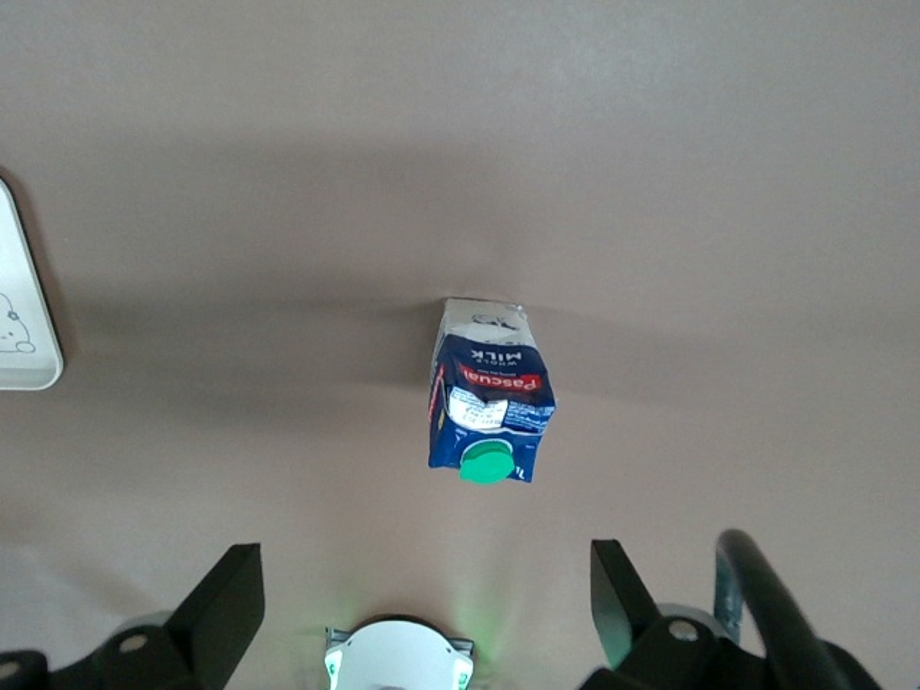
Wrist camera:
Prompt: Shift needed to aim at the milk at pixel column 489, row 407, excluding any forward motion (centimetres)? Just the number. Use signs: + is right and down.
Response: 2.8, -0.5

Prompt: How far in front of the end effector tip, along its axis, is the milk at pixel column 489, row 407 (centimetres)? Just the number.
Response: 16.8

